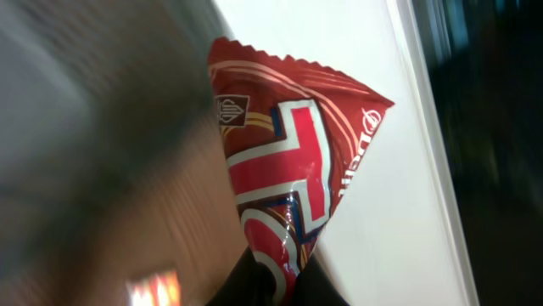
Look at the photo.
Question: Which one is deeper in the image, pixel (381, 265) or pixel (181, 67)?
Answer: pixel (381, 265)

Question: Which one is deeper in the image, pixel (114, 25) or pixel (188, 221)?
Answer: pixel (188, 221)

Question: Depth reading at pixel (153, 282) (mm)? A rough figure will do.
Answer: 449 millimetres

Question: what depth is pixel (439, 12) at
Give it in mm. A rough figure will do.
Answer: 436 millimetres

Question: At what distance from the camera does pixel (380, 64) appear (mm)? A rough figure will do.
Answer: 496 millimetres

